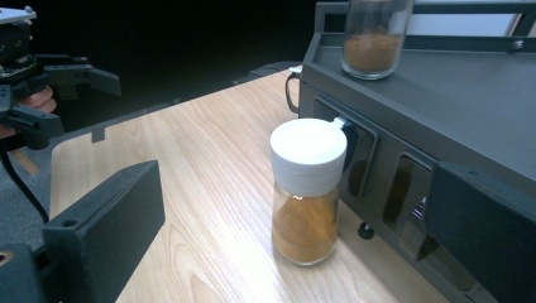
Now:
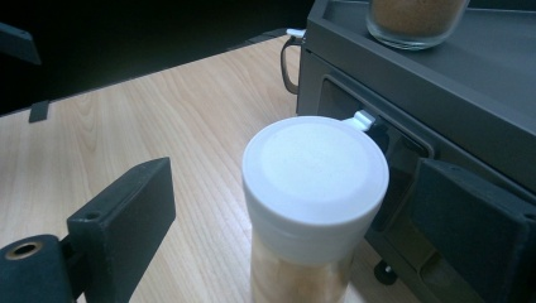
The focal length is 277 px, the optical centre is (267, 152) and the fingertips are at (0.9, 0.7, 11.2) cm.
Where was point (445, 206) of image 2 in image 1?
[378, 134]
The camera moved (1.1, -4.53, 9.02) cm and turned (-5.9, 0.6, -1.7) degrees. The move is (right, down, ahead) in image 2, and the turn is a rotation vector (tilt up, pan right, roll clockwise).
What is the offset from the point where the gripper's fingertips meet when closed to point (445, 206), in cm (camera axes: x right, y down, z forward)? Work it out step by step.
Match in image 1: (378, 134)
Lens distortion: small
With the camera's turn undone = (378, 134) rotated by (5.9, -0.6, 1.7) degrees = (377, 109)
Parallax in y = 109 - 206 = -97 px
Pixels from centre = 109 - 152 = -43 px
Depth = (focal length · move down - pixels from centre · move ahead) / parallax = (277 · (-4.53) - (-43) · 9.02) / (-97) = (-1254.81 - (-387.86)) / (-97) = -866.95 / (-97) = 8.9 cm
Right of the camera = (x - centre x) · depth / focal length = (445 - 267) · 8.9 / 277 = 5.7 cm
Down from the camera = (y - centre y) · depth / focal length = (206 - 152) · 8.9 / 277 = 1.7 cm
From the fingertips = (right, down, depth) - fingertips = (5.7, 1.7, 8.9) - (0.9, 0.7, 11.2) = (4.8, 1.0, -2.3) cm
Between the fingers? maybe
